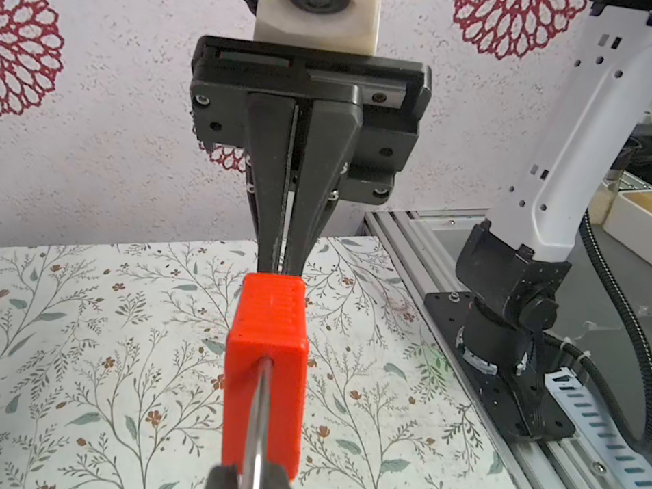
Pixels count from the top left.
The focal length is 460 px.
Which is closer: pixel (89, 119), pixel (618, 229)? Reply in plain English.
In this photo, of pixel (89, 119) and pixel (618, 229), the one closer to the camera is pixel (89, 119).
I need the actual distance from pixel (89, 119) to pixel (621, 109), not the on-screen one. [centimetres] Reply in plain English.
The 3D distance between pixel (89, 119) and pixel (621, 109) comes to 61.4 cm.
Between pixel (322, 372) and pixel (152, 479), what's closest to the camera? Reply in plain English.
Measured from the camera, the closer of pixel (322, 372) and pixel (152, 479) is pixel (152, 479).
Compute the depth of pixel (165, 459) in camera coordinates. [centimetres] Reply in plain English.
Pixel (165, 459) sits 40.5 cm from the camera.
